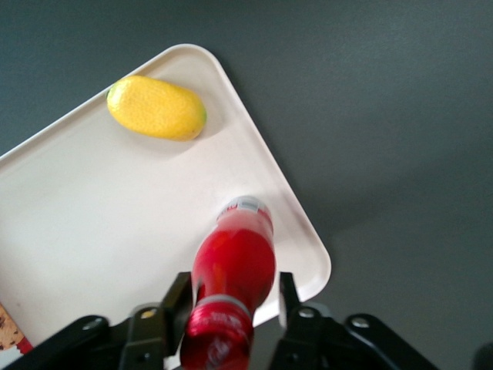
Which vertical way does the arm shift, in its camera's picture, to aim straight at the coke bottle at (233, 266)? Up.
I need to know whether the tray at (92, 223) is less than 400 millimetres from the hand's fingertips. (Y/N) Y.
